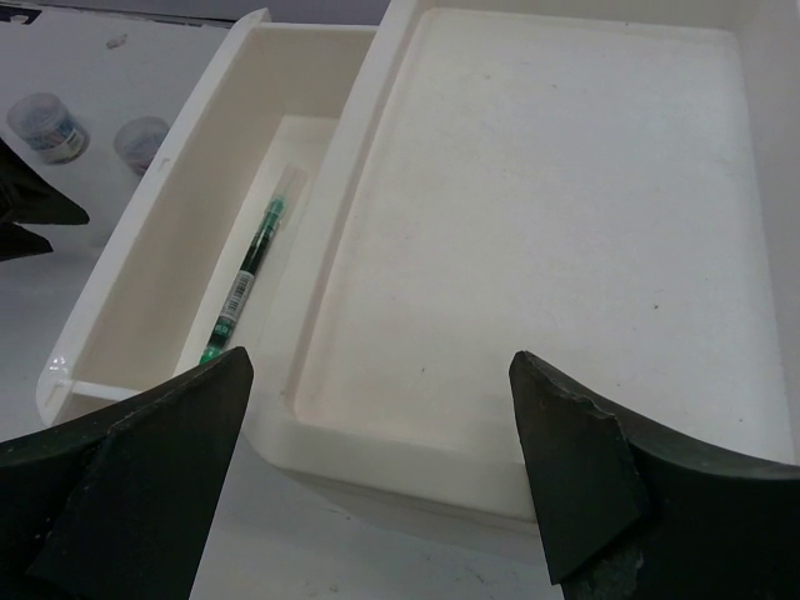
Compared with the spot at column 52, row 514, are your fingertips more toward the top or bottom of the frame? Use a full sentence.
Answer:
The fingertips are closer to the top edge than the spot at column 52, row 514.
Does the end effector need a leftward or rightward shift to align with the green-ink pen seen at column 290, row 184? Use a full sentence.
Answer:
Aligning the TCP with the green-ink pen seen at column 290, row 184 requires a shift to the left.
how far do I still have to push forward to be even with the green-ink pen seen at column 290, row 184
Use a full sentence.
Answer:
The approach depth from the fingertips to the green-ink pen seen at column 290, row 184 is about 0.183m.
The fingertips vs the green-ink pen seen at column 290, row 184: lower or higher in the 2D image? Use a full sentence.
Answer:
In the 2D image, the fingertips appear lower than the green-ink pen seen at column 290, row 184.
